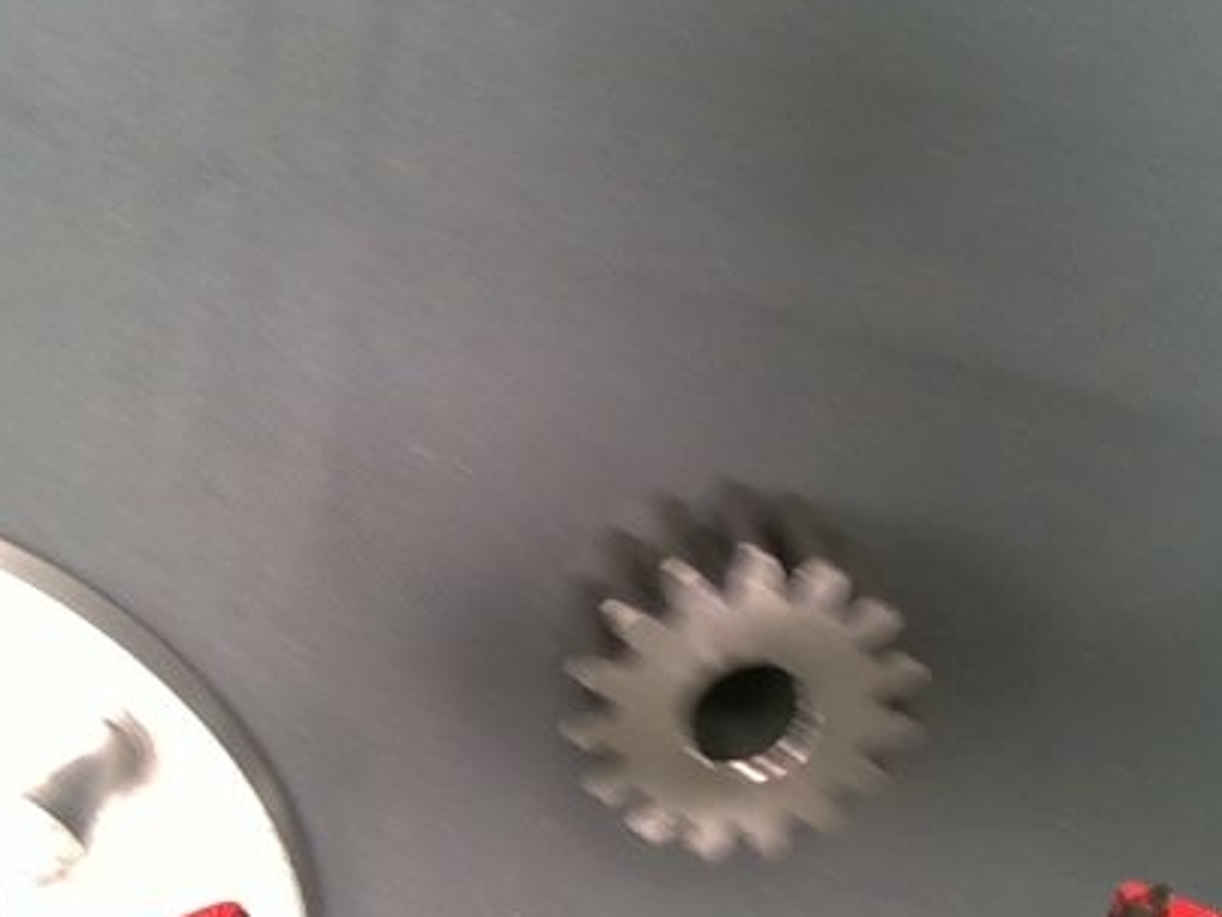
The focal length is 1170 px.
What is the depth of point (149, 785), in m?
0.164
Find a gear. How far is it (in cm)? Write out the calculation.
Location: (745, 682)
Edges: (618, 558), (839, 811)
Apparent size = √((839 - 618)² + (811 - 558)²) = 336 px
Real size ≈ 4.5 cm
Distance from the camera = focal length · real size / apparent size = 1170 · 4.5 / 336 = 15.7 cm
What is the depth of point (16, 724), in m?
0.159
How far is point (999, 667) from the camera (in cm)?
17.3
